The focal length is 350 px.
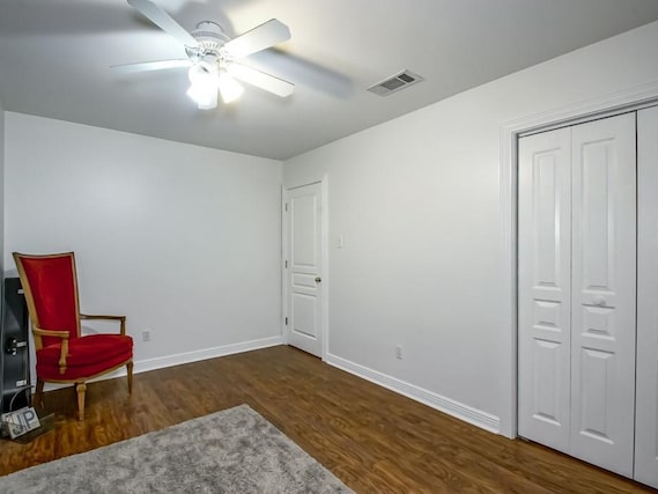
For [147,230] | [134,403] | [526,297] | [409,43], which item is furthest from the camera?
[147,230]

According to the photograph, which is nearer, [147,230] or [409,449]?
[409,449]

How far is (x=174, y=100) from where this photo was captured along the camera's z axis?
2.82 meters

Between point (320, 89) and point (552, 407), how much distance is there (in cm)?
272

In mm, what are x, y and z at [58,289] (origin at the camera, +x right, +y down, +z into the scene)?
(-2356, 372, 3025)

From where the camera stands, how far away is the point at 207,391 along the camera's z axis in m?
3.20

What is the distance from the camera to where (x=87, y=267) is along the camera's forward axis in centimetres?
343

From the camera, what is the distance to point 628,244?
2.04m

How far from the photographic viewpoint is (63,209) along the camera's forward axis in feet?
10.8

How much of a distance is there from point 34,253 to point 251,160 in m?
2.48

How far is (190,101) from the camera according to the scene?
9.36 feet

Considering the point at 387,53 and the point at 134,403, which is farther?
the point at 134,403

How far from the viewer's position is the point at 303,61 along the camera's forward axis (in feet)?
7.41

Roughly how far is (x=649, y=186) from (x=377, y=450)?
2.21 metres

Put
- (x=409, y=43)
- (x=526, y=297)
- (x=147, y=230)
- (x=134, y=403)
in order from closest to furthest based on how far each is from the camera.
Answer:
(x=409, y=43) < (x=526, y=297) < (x=134, y=403) < (x=147, y=230)

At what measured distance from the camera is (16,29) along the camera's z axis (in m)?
1.89

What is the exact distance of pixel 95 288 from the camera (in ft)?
11.4

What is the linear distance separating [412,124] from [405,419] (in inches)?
95.9

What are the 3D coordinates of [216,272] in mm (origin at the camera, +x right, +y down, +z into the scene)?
(-1366, 310, 4264)

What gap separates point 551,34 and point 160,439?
11.3ft

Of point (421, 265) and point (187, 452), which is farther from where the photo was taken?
point (421, 265)

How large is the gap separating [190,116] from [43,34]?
129cm

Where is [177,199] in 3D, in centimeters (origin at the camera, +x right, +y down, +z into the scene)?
(-172, -54, 396)
